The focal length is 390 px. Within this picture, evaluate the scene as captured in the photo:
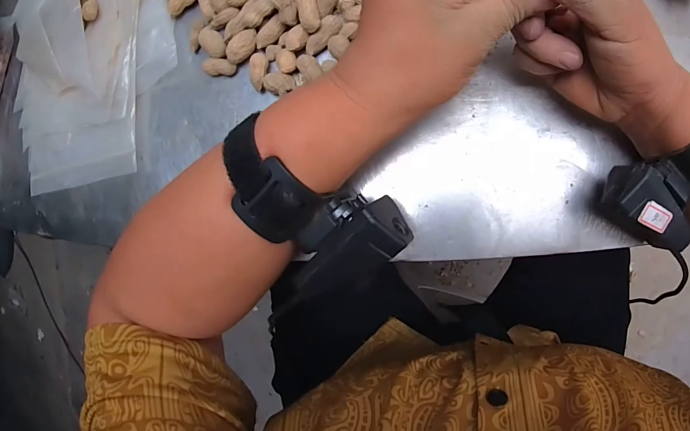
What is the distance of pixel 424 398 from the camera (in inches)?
8.51

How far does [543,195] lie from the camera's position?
223mm

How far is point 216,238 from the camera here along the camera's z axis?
0.617ft

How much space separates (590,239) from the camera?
0.726 ft

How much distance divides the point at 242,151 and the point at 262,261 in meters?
0.060

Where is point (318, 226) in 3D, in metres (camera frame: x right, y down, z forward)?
(-0.014, 0.006, 0.206)

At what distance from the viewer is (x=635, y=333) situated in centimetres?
91.4

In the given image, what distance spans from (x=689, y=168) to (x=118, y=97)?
40.0 cm

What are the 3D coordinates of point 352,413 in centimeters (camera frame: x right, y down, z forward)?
(-0.1, 11.8, 21.2)

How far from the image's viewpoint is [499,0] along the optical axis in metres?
0.148

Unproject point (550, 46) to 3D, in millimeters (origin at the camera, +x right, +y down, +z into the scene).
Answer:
(104, -87, 168)

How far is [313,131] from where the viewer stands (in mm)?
176

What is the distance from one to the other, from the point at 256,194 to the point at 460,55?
0.112 m

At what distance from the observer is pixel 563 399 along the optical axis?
186 millimetres

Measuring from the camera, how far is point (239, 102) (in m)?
0.262
